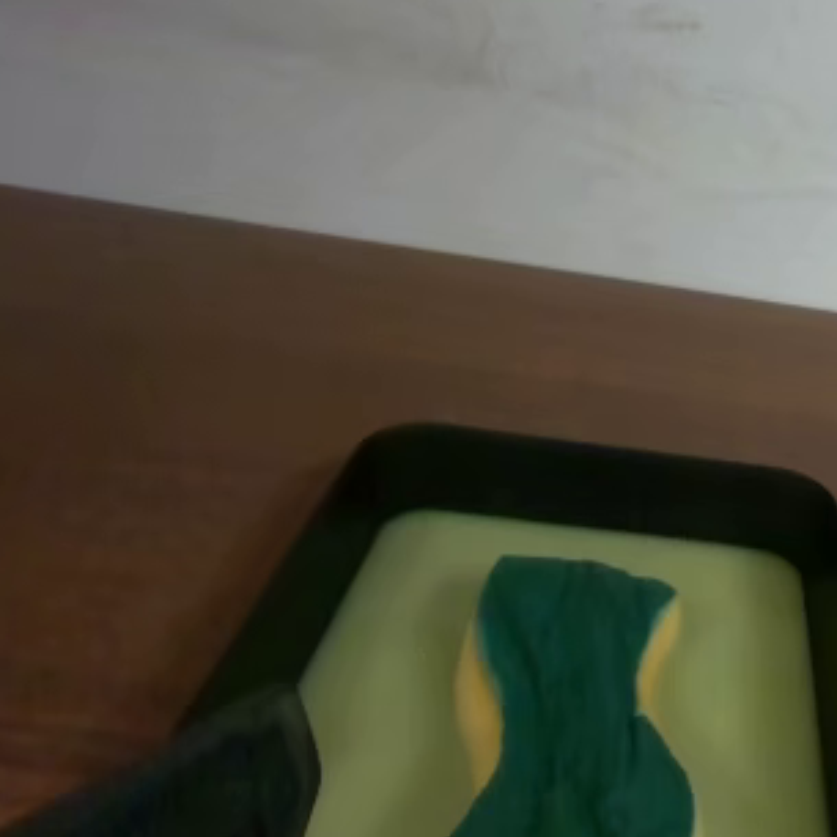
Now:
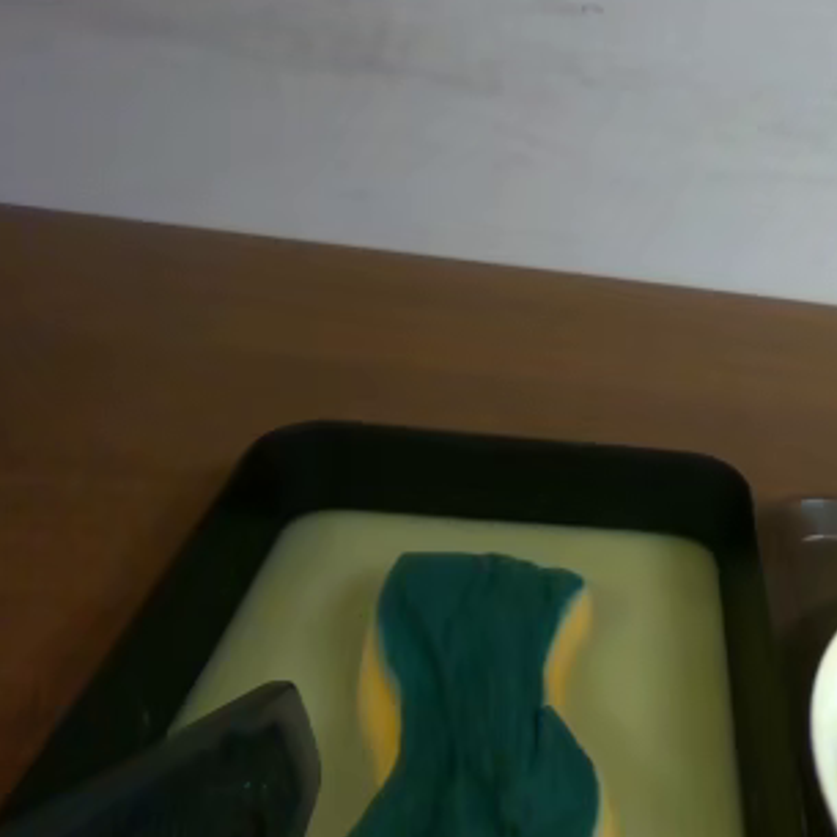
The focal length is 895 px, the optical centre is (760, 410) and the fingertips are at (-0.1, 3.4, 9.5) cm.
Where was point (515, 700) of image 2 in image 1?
[612, 707]
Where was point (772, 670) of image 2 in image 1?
out of view
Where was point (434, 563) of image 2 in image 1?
[532, 568]
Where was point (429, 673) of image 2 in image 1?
[527, 677]
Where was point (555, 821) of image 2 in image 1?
[652, 831]
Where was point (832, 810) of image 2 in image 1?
out of view
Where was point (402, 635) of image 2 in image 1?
[501, 637]
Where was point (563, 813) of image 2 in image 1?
[660, 823]
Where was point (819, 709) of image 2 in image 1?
out of view
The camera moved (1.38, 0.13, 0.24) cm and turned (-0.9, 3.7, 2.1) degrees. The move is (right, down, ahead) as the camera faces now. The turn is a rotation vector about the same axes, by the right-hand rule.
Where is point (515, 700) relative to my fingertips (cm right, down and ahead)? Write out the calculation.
Match in image 1: (612, 707)
Lens distortion: small
With the camera's turn undone = (612, 707) rotated by (0.9, -3.7, -2.1) degrees = (564, 701)
Shift in x = 564 - 515 = 49 px
Pixels from centre = 564 - 760 = -196 px
Depth = (focal length * move right - pixels from centre * move ahead) / shift = (895 * 1.38 - (-196) * 0.24) / 49 = (1235.1 - (-47.04)) / 49 = 1282.14 / 49 = 26.2 cm
Right of the camera = (x - centre x) * depth / focal length = (515 - 760) * 26.2 / 895 = -7.2 cm
Down from the camera = (y - centre y) * depth / focal length = (700 - 410) * 26.2 / 895 = 8.5 cm
Offset = (right, down, depth) - fingertips = (-7.2, 8.5, 26.2) - (-0.1, 3.4, 9.5) = (-7.1, 5.1, 16.7) cm
Between the fingers? no
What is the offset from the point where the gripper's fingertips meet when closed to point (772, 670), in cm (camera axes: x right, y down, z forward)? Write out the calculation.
Match in image 1: out of view, so can't triangulate
Depth ~ 29.2 cm
Right of the camera = (x - centre x) * depth / focal length = (772 - 760) * 29.2 / 895 = 0.4 cm
Down from the camera = (y - centre y) * depth / focal length = (670 - 410) * 29.2 / 895 = 8.5 cm
Offset = (right, down, depth) - fingertips = (0.4, 8.5, 29.2) - (-0.1, 3.4, 9.5) = (0.5, 5.1, 19.7) cm
Between the fingers? no
